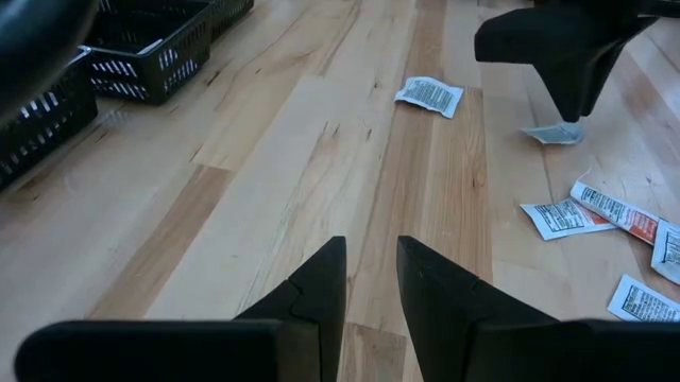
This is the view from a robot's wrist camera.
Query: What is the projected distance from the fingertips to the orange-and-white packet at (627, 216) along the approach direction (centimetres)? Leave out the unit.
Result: 11.5
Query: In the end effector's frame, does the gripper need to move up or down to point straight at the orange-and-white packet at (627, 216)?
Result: down
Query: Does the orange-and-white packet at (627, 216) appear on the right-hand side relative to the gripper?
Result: yes
